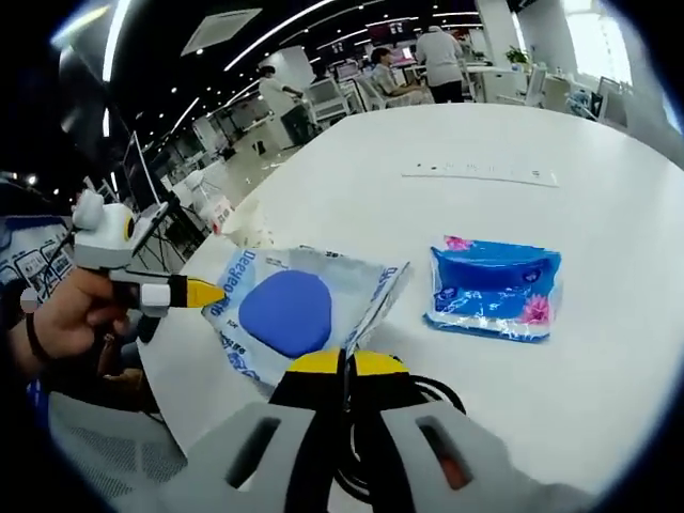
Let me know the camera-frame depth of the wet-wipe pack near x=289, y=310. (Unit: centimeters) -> Estimated at 16.7 centimeters.
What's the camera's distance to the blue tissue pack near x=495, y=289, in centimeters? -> It's about 17.3 centimeters away.
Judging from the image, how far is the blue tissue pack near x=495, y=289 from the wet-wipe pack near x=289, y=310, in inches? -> Estimated: 7.1 inches.
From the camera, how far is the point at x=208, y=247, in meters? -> 0.469 meters, roughly.
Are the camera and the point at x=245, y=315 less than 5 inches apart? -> No
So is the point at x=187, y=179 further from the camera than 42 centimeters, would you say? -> No
